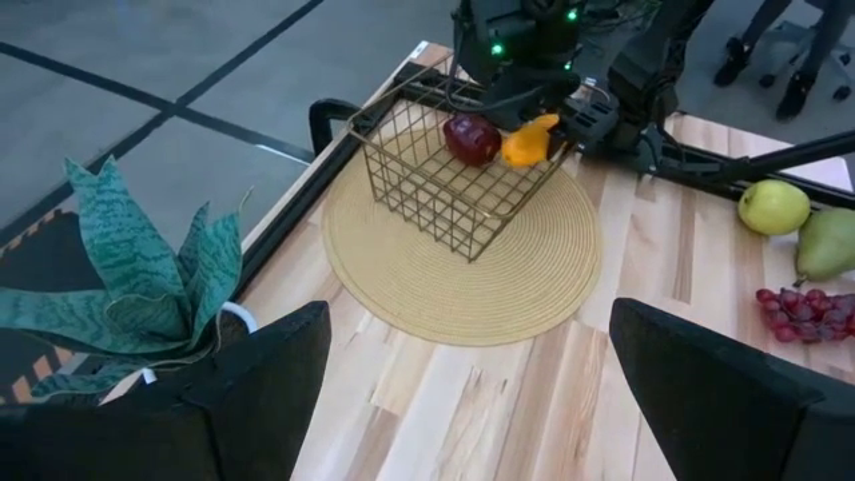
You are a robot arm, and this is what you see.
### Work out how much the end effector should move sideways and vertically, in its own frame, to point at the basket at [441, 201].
right: 0.001 m, then down: 0.079 m

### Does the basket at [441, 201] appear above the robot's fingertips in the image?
yes

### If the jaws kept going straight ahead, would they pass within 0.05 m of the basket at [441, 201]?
no

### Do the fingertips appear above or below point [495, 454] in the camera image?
above

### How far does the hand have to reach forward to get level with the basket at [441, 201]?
about 0.435 m

